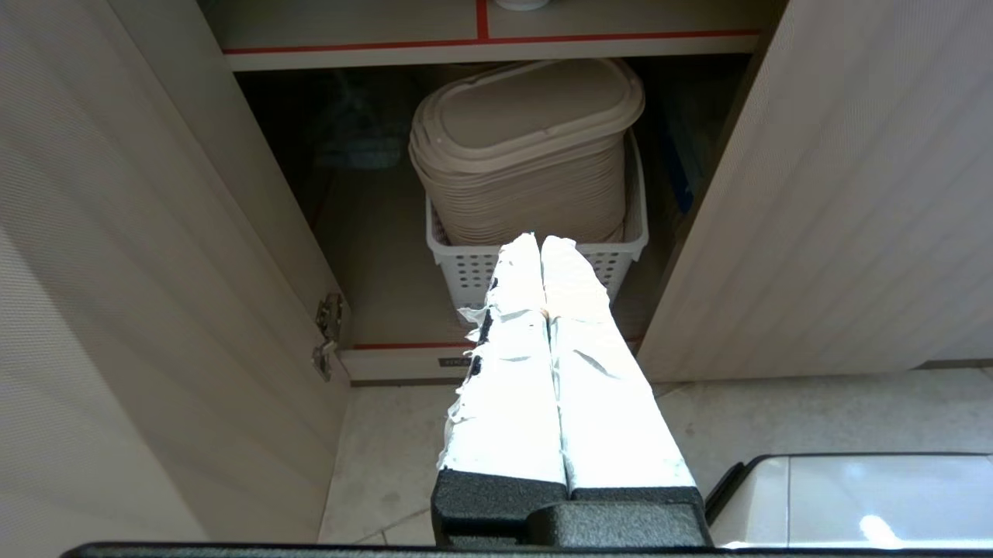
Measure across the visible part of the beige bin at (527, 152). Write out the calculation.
Physical size: about 23.0 cm
Edges: (410, 155), (623, 150)
Apparent size = sqrt((623 - 410)^2 + (155 - 150)^2) = 213 px
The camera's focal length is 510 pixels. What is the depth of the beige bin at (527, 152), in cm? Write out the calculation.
Depth = focal length * physical size / apparent size = 510 * 23.0 / 213 = 55.1 cm
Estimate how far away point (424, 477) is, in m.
0.71
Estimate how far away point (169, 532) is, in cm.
37.4
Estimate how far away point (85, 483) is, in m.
0.30
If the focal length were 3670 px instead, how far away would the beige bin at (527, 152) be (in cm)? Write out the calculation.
Depth = focal length * physical size / apparent size = 3670 * 23.0 / 213 = 396.3 cm
